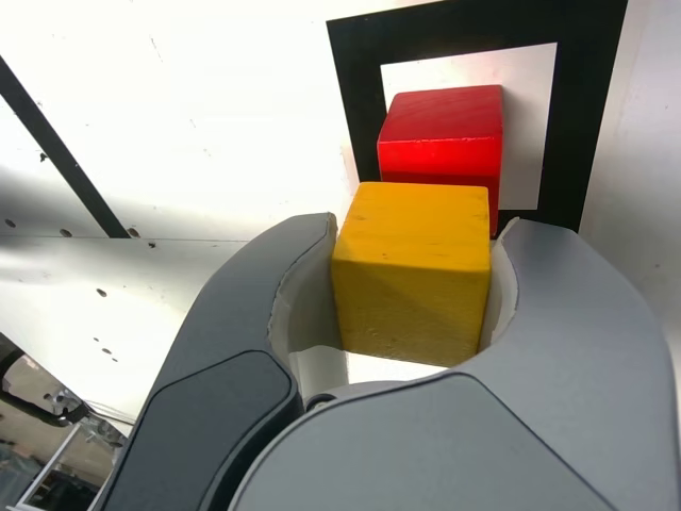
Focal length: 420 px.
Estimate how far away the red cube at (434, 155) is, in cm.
13.3
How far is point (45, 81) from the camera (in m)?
0.209
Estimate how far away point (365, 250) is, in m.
0.105
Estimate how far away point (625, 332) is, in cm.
6.7
